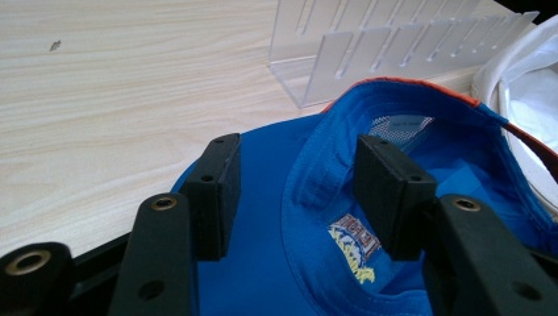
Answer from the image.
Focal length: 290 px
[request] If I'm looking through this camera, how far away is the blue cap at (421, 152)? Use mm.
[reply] Roughly 225 millimetres.
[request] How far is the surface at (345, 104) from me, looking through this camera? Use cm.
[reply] Roughly 18.7 centimetres.
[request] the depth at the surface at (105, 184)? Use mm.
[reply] Roughly 173 millimetres.
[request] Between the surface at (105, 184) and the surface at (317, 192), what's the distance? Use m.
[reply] Roughly 0.128 metres.
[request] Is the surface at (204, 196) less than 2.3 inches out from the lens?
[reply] No.
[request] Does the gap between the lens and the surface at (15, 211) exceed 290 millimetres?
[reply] No.
